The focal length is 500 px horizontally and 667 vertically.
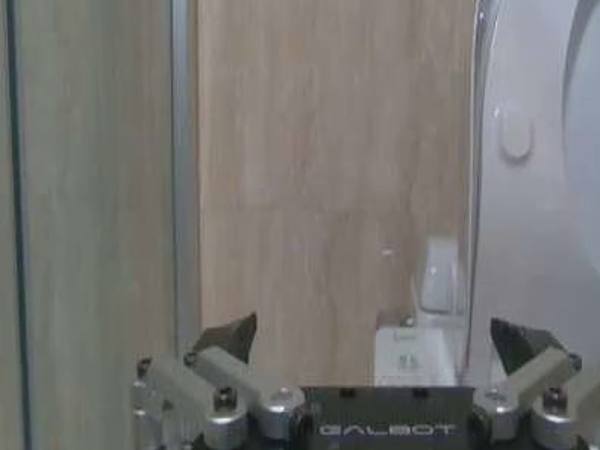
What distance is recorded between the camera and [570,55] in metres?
0.511

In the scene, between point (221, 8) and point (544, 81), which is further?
point (221, 8)

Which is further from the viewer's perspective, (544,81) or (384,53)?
(384,53)

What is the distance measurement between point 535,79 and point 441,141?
30.7 cm

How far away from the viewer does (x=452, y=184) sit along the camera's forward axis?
782 millimetres

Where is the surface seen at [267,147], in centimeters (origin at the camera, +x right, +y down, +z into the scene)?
(-5.3, -9.9, 82.8)

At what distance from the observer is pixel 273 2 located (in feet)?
2.667

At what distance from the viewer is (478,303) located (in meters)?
0.484

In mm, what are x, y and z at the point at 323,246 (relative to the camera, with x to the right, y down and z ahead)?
(40, 25, 819)

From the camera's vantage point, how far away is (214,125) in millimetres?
842

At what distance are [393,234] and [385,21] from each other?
26.3 centimetres

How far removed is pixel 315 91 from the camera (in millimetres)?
807

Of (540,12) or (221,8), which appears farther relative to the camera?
(221,8)

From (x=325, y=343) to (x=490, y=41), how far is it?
0.471 meters

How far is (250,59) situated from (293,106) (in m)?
0.094

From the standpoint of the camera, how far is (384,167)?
79.8 centimetres

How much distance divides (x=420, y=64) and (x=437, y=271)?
0.268 metres

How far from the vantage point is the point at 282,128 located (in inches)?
32.33

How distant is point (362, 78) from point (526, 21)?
33.7 centimetres

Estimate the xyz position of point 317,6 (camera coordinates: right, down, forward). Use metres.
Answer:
(0.029, -0.273, 0.800)

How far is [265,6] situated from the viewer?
0.816m
